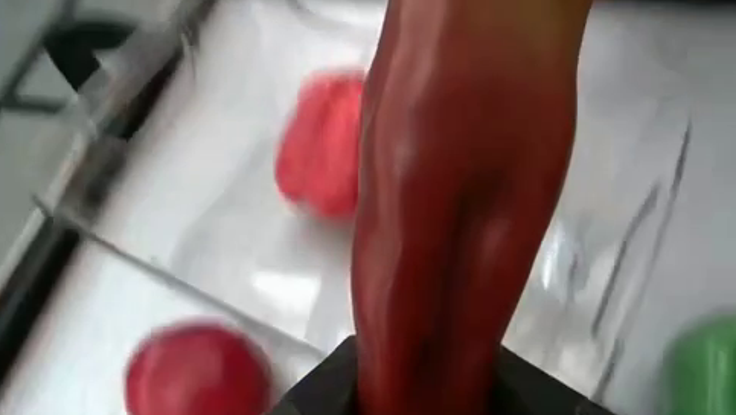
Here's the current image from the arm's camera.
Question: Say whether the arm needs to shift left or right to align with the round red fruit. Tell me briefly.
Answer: Left, that's it.

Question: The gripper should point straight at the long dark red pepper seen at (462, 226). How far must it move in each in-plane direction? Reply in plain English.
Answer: 0.2 centimetres right and 3.8 centimetres up to line up with the long dark red pepper.

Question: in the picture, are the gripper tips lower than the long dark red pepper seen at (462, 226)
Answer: Yes.

